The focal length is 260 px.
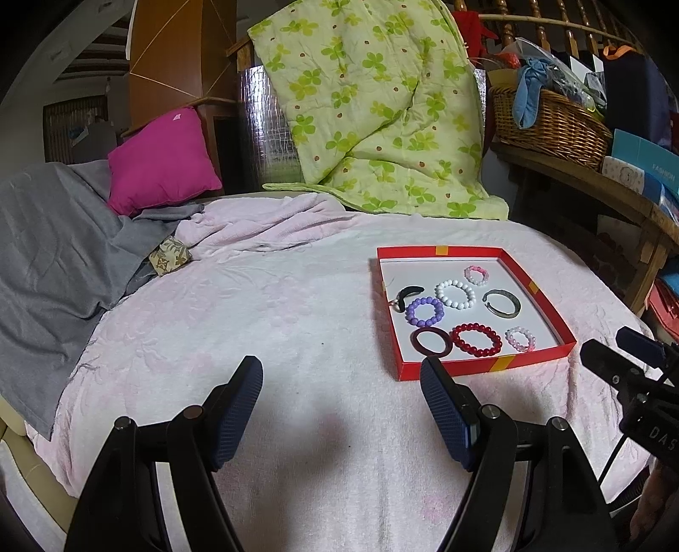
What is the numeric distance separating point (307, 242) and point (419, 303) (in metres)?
0.345

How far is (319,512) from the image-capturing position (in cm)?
16.3

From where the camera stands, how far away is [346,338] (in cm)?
33.4

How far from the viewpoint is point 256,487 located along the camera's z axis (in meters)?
0.179

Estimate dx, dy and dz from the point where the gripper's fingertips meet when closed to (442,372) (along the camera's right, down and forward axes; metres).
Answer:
(0.043, -0.001, -0.031)

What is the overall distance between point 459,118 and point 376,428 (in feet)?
3.502

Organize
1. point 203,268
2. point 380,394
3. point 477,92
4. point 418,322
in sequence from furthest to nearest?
1. point 477,92
2. point 203,268
3. point 418,322
4. point 380,394

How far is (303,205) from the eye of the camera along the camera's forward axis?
0.613 m

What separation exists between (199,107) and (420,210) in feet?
2.758

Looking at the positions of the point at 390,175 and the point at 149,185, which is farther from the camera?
the point at 390,175

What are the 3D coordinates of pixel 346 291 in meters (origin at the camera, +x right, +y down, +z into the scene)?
(0.012, 0.001, 0.412)

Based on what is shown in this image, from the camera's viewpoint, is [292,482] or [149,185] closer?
[292,482]

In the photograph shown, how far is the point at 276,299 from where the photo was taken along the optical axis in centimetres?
40.2

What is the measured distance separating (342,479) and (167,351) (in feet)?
0.975

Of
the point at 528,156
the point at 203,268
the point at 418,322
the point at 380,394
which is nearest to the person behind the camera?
the point at 380,394

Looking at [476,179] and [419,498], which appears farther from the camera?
[476,179]

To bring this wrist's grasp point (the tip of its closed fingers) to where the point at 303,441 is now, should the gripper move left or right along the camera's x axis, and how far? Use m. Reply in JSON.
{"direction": "left", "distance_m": 0.034}

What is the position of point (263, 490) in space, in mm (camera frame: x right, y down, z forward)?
(-68, 179, 177)

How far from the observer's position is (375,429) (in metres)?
0.227

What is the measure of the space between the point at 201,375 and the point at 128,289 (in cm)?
38.6

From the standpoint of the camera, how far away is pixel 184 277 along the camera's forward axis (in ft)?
1.631

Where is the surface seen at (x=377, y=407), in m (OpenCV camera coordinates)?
(0.039, 0.120, 0.247)

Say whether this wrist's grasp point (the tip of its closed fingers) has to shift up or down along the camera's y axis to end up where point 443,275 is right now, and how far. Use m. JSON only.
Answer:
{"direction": "up", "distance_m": 0.063}

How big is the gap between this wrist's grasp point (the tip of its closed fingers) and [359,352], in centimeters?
18.8

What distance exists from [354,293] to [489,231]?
47.3 centimetres

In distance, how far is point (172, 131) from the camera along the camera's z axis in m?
0.592

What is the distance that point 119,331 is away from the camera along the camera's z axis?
354 mm
